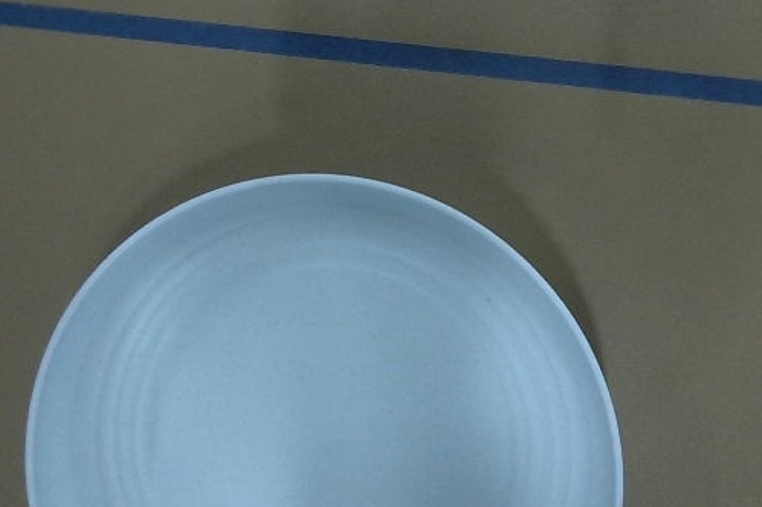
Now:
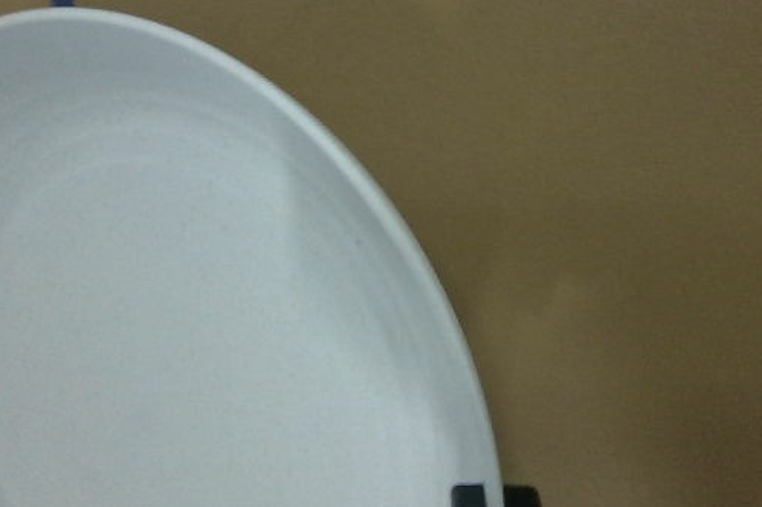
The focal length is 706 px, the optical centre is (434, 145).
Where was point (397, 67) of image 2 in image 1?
[234, 129]
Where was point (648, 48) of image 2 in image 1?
[423, 140]
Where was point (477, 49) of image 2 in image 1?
[298, 124]
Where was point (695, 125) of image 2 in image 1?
[450, 200]
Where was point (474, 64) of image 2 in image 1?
[294, 135]
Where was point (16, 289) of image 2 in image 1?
out of view
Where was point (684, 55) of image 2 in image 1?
[447, 149]
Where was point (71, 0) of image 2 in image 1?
out of view
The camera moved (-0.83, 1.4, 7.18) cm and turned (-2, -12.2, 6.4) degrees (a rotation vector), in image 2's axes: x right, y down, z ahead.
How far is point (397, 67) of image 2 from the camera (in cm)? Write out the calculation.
In image 1: (234, 129)
Lens distortion: small
Without the rotation = (234, 129) rotated by (2, 12.2, -6.4) degrees = (387, 119)
Shift in y = 119 − 67 = 52 px
Pixels from centre = 119 − 145 = -26 px
Depth = (focal length × move down − pixels from centre × move ahead) ÷ shift = (706 × 1.4 − (-26) × 7.18) ÷ 52 = (988.4 − (-186.68)) ÷ 52 = 1175.08 ÷ 52 = 22.6 cm
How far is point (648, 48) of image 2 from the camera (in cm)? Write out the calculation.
In image 1: (423, 140)
Lens distortion: small
Without the rotation = (423, 140) rotated by (2, 12.2, -6.4) degrees = (573, 108)
Shift in x = 573 − 648 = -75 px
Pixels from centre = 573 − 434 = 139 px
Depth = (focal length × move right − pixels from centre × move ahead) ÷ shift = (706 × (-0.83) − 139 × 7.18) ÷ (-75) = (-585.98 − 998.02) ÷ (-75) = -1584 ÷ (-75) = 21.1 cm
